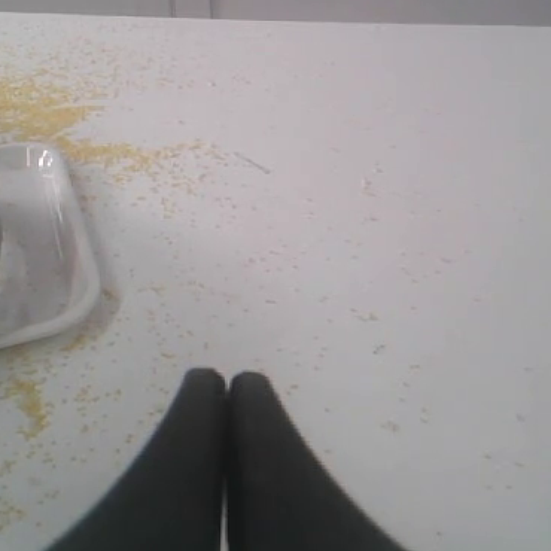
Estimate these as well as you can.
**Question:** Which half of the frame is the worse place to drop a tool that must not touch the part of the white tray at <42, 294>, left or right?
**Answer:** Left

**Question:** If an object at the centre and the white tray at <42, 294> were listed from right to left, would the white tray at <42, 294> be listed before or after the centre object?
**Answer:** After

